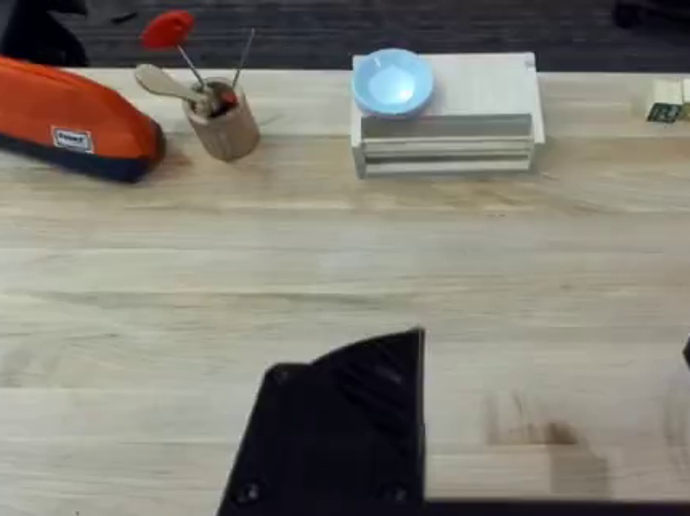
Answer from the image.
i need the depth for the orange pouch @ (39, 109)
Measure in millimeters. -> 550 millimeters
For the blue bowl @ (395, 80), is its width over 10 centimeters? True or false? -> false
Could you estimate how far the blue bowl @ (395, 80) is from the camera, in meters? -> 0.570 meters
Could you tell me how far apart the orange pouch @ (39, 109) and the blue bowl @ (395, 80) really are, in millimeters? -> 337 millimeters
